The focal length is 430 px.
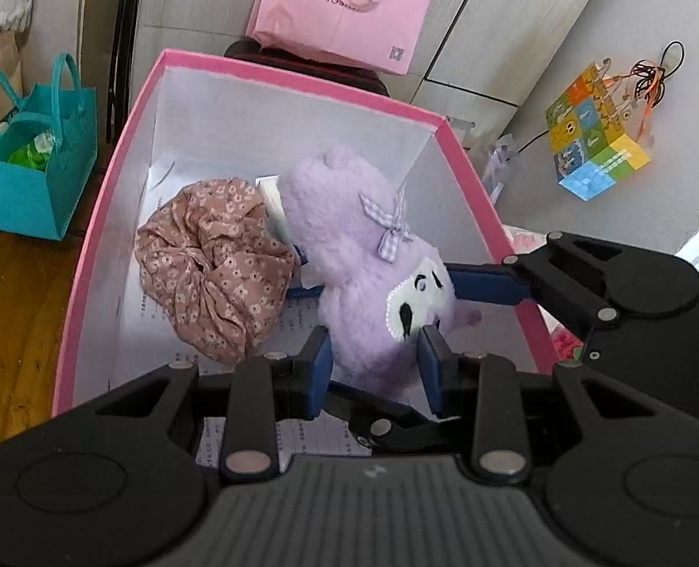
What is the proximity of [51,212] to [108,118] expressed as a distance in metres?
0.412

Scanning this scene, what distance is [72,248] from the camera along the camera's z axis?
3.022 ft

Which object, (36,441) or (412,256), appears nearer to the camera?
(36,441)

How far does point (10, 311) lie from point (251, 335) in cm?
91.8

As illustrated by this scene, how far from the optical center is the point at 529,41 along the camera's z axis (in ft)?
3.058

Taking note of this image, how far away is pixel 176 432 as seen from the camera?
7.4 centimetres

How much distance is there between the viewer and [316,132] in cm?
28.7

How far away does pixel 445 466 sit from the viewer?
0.203 ft

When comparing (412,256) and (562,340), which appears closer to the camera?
(412,256)

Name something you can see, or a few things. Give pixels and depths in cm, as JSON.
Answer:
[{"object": "floral scrunchie", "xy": [214, 271], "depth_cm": 22.8}, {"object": "teal bag", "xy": [39, 167], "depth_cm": 62.4}, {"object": "pink box", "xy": [100, 248], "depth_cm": 15.0}, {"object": "purple plush", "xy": [367, 284], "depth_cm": 15.2}]

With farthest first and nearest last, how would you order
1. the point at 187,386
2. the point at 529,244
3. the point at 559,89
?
1. the point at 559,89
2. the point at 529,244
3. the point at 187,386

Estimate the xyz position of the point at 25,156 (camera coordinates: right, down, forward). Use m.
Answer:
(-0.656, -0.229, 0.661)

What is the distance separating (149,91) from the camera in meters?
0.204

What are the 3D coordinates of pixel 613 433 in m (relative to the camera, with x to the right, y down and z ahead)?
(0.045, 0.028, 0.063)

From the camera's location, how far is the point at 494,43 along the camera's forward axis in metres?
0.927

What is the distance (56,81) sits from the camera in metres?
0.566

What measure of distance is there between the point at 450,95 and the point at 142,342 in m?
1.056

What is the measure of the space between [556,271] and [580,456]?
0.410 ft
